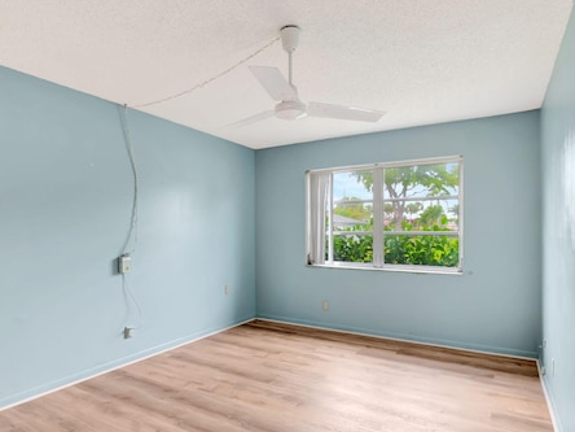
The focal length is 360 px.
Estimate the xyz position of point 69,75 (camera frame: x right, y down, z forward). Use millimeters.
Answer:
(-1697, -1079, 2780)

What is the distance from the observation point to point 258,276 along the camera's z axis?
17.3 feet

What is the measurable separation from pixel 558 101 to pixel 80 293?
12.4 ft

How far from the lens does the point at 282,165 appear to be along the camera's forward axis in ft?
16.7

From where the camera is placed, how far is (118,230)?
336 cm

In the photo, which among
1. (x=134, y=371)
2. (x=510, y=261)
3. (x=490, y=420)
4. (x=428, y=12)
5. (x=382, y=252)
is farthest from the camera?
(x=382, y=252)

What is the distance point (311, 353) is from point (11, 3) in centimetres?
359

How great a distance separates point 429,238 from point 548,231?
4.72 ft

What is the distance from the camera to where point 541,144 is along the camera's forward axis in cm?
344

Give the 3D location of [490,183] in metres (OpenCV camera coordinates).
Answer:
(2.09, -0.33, 3.91)

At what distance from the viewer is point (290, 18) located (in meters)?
2.10

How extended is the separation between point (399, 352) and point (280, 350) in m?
1.24

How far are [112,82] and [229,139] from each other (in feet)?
6.48

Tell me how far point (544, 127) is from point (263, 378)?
3.20m

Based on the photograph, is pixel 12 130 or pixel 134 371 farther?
pixel 134 371

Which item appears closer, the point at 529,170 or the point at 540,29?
the point at 540,29

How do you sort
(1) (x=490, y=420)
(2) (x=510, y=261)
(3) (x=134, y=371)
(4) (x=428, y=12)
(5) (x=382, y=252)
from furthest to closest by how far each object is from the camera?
(5) (x=382, y=252) > (2) (x=510, y=261) > (3) (x=134, y=371) > (1) (x=490, y=420) > (4) (x=428, y=12)

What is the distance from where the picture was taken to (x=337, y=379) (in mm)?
3094

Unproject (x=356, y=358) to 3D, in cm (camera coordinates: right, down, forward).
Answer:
(68, 142, 359)

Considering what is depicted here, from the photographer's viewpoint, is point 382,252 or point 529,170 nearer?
point 529,170

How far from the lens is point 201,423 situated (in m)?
2.35

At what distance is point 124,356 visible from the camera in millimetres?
3370

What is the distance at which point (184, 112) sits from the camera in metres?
3.67
